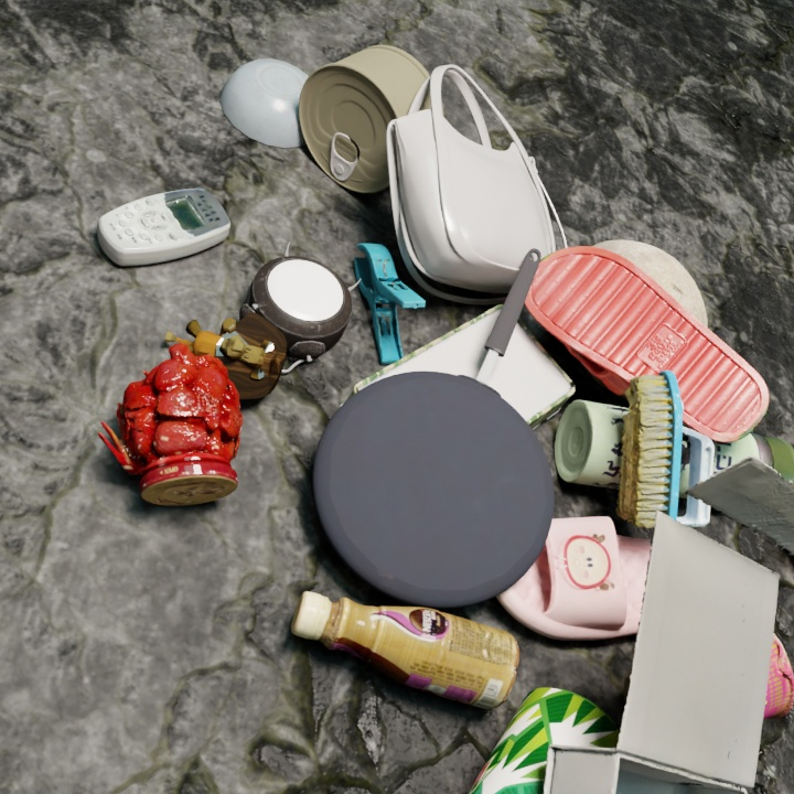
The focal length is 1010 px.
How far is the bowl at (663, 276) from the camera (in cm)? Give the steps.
Opposite edges: (619, 239), (619, 394)
True size ≈ 15.5 cm
Size in the image = 394 - 239 = 155 px
Distance from the camera = focal length × true size / size in the image = 1010 × 15.5 / 155 = 101.0 cm
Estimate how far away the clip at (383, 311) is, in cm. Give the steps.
Opposite edges: (364, 242), (399, 359)
True size ≈ 11.2 cm
Size in the image = √((399 - 364)² + (359 - 242)²) = 122 px
Distance from the camera = focal length × true size / size in the image = 1010 × 11.2 / 122 = 92.7 cm
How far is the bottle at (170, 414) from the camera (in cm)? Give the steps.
Opposite edges: (176, 342), (176, 505)
True size ≈ 12.3 cm
Size in the image = 505 - 342 = 163 px
Distance from the camera = focal length × true size / size in the image = 1010 × 12.3 / 163 = 76.2 cm
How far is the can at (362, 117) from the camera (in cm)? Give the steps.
Opposite edges: (394, 46), (343, 188)
True size ≈ 14.9 cm
Size in the image = √((394 - 343)² + (188 - 46)²) = 151 px
Distance from the camera = focal length × true size / size in the image = 1010 × 14.9 / 151 = 99.7 cm
